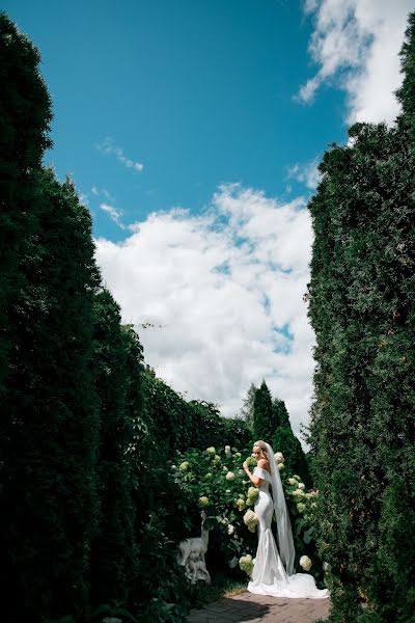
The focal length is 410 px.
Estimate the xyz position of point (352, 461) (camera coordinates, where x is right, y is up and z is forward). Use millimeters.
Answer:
(1335, -1382, 3826)

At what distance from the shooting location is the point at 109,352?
4.67 metres

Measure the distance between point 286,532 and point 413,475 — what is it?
14.5 feet

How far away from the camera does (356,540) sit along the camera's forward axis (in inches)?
148

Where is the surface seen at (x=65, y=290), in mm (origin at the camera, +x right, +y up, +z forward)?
(-1324, 199, 3879)

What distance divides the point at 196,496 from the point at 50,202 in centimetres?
554

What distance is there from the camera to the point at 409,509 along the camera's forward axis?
322 centimetres

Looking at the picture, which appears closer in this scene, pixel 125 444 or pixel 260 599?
pixel 125 444

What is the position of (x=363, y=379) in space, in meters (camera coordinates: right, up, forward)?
(1.49, -0.65, 3.95)

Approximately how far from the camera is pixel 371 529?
368 cm

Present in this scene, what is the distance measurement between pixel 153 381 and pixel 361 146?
21.7 ft

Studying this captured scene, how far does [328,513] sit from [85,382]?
2647 millimetres

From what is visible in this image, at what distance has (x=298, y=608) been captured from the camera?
5.61 meters

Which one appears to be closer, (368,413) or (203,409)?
(368,413)

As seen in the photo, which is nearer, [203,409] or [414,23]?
[414,23]

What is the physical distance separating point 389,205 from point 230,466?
631cm

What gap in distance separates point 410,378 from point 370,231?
148 cm

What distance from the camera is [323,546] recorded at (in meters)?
3.98

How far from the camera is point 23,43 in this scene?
2.87 metres

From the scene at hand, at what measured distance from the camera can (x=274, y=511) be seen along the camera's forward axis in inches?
291

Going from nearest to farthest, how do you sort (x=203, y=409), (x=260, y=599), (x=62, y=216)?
1. (x=62, y=216)
2. (x=260, y=599)
3. (x=203, y=409)

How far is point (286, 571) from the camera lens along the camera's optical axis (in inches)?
270

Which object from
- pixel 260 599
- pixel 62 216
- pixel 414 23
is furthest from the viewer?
pixel 260 599
